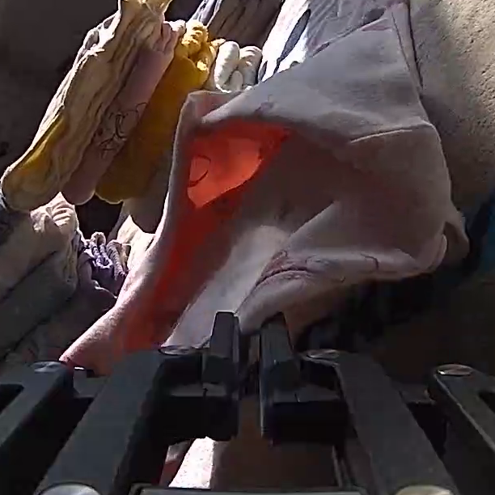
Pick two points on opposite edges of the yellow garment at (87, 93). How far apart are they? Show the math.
True span ~ 5.3 cm
Edge pixels: (64, 79), (107, 105)
Span in pixels = sqrt((107 - 64)**2 + (105 - 79)**2) = 50 px
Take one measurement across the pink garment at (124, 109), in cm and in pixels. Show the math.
True span ~ 22.6 cm
Edge pixels: (74, 203), (173, 21)
Span in pixels = sqrt((173 - 74)**2 + (203 - 21)**2) = 207 px
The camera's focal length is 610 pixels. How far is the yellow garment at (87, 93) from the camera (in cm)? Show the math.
Distance from the camera = focal length * true span / span in pixels = 610 * 5.3 / 50 = 64.7 cm
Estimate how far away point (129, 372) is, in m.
0.090
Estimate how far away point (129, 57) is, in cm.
59.4
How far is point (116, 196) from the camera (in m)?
0.662
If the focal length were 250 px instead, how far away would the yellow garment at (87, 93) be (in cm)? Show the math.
Distance from the camera = focal length * true span / span in pixels = 250 * 5.3 / 50 = 26.5 cm
